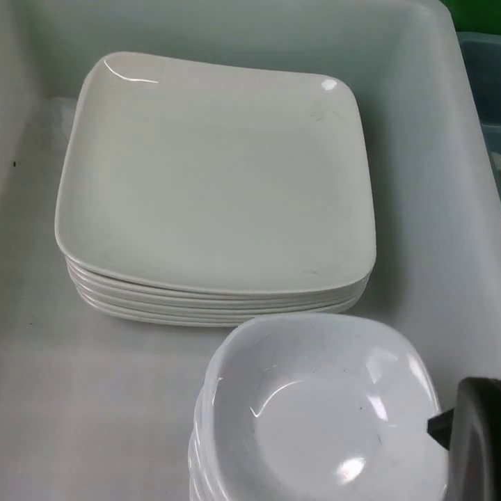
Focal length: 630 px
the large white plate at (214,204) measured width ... 0.233m
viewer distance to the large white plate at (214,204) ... 0.483m
